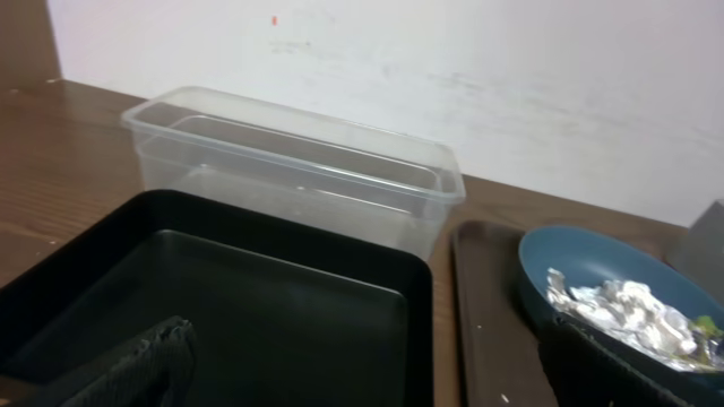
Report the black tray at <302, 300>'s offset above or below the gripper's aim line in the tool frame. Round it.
Down by 14 centimetres
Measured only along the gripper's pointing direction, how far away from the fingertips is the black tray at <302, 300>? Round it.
18 centimetres
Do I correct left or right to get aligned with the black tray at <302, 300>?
Left
